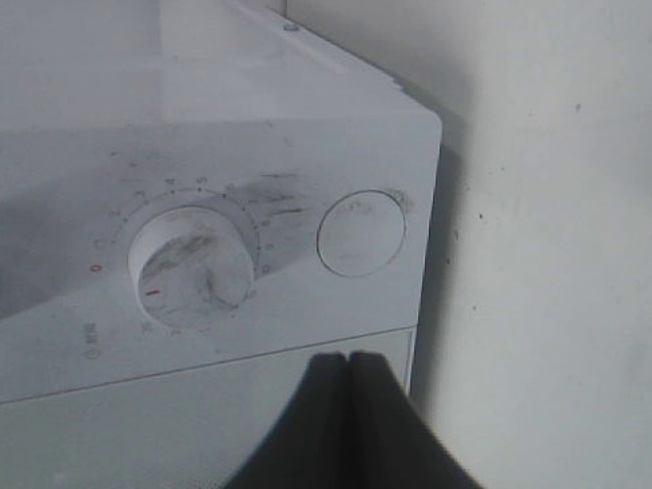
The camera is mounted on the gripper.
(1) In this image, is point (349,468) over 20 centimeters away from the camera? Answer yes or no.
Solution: No.
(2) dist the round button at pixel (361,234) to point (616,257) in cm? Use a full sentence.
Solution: The actual distance between the round button at pixel (361,234) and point (616,257) is close to 9.0 centimeters.
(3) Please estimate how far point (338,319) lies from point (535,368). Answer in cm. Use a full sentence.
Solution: The direct distance between point (338,319) and point (535,368) works out to 7.4 centimeters.
